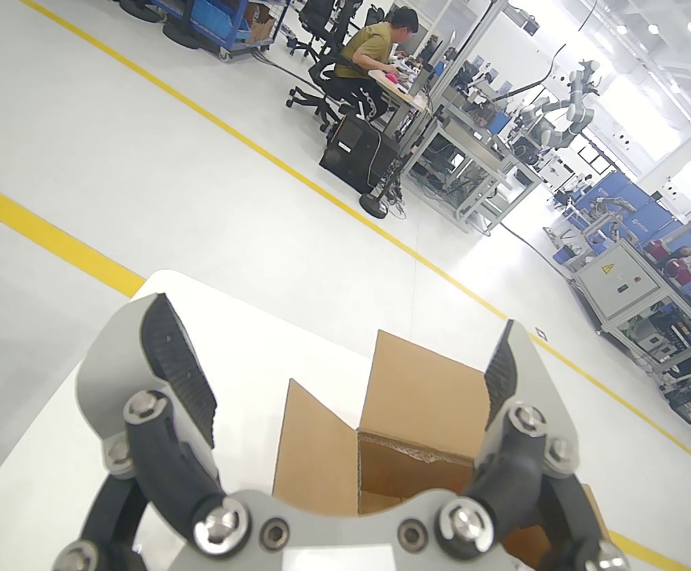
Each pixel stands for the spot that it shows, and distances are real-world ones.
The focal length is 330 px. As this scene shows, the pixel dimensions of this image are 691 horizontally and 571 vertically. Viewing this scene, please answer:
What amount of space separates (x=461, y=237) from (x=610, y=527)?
8.606 feet

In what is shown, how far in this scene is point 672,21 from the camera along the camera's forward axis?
15.635 feet

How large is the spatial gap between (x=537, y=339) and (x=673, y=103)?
20.551ft

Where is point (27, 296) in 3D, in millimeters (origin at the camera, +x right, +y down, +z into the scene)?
(-985, 31, 981)

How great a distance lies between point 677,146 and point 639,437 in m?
6.03

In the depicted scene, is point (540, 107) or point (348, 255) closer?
point (348, 255)

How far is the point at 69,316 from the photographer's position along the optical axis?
3.324ft

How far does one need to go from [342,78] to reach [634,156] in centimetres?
624.5

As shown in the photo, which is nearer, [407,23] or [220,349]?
[220,349]

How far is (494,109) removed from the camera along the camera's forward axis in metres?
3.66

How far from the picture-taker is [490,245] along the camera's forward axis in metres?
3.82

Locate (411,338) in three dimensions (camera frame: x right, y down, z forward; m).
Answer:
(0.381, 0.303, 1.884)

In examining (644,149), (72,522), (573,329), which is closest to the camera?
(72,522)

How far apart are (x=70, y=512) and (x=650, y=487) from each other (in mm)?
3482

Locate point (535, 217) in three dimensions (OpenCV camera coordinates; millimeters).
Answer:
(3719, -1330, 6377)

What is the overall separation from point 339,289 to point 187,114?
1.54m

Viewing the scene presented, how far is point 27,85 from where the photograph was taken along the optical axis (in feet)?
5.13

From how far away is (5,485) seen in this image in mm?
286

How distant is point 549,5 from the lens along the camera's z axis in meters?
5.31

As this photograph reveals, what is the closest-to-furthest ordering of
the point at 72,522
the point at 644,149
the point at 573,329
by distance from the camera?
the point at 72,522 → the point at 573,329 → the point at 644,149

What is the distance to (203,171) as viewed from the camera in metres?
1.88

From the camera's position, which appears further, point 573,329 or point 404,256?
point 573,329

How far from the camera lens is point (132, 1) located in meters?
2.73
